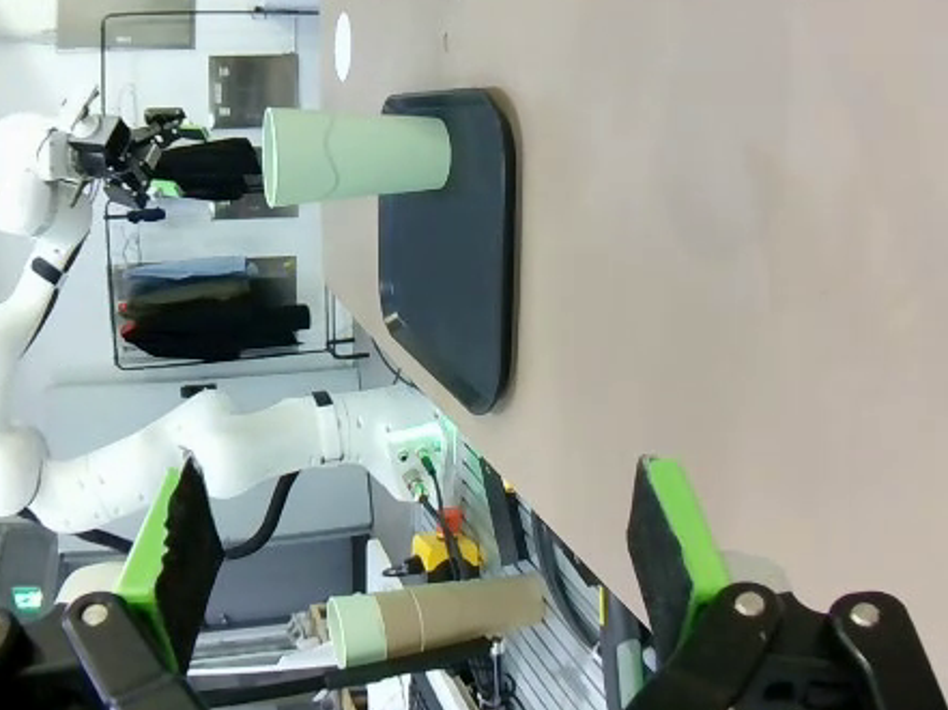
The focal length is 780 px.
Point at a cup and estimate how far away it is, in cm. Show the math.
Pixel: (355, 153)
Edges: (261, 157), (450, 157)
Span in pixels = 450 - 261 = 189 px
Real span ~ 16.5 cm
Depth = focal length * real span / span in pixels = 780 * 16.5 / 189 = 68.1 cm
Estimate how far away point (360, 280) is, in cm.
105.2
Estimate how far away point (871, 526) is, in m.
0.26
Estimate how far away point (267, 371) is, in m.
4.60
